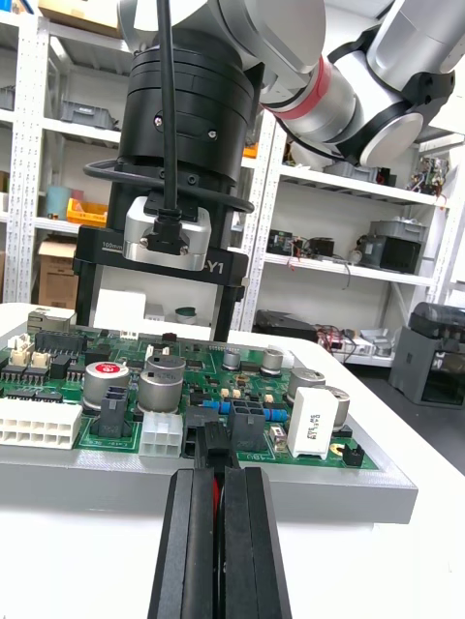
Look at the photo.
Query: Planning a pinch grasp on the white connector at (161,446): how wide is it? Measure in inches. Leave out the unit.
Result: 0.6
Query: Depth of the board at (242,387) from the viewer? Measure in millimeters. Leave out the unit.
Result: 217
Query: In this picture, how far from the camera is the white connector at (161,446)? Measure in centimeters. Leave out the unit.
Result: 13.8
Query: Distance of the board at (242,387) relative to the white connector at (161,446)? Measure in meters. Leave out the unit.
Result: 0.085
